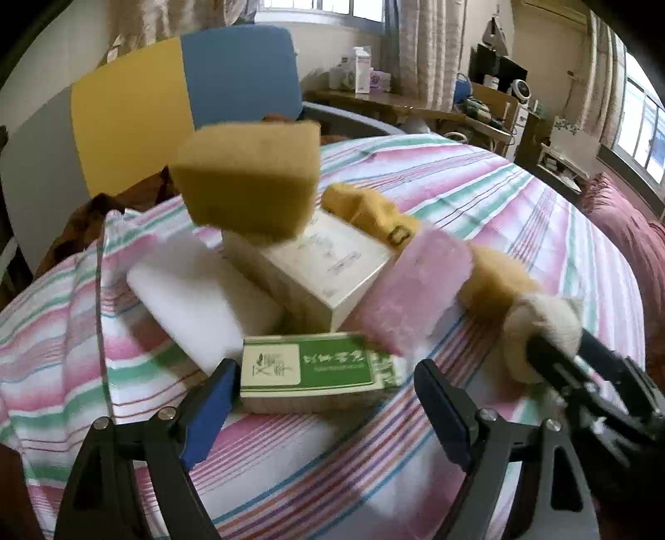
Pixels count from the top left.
- What is the depth value of the surface at 276,163?
- approx. 102 millimeters
- What depth would a depth sensor at the camera report for the surface at 187,252?
- approx. 146 millimeters
- Is the surface at 238,247 more than 84 millimeters from where the picture was taken?
- yes
- From this vantage point, how far off is the surface at 194,339?
- approx. 119 millimeters
- Estimate the distance between the camera and the surface at 525,162.
- approx. 1605 millimeters
- The surface at 280,201 is less than 60 millimeters from camera, true?
- no
- I'm wondering how far the surface at 280,201 is from the surface at 525,162.
- approx. 2651 millimeters
- Estimate the camera's range to the surface at 240,159.
- approx. 101 millimeters
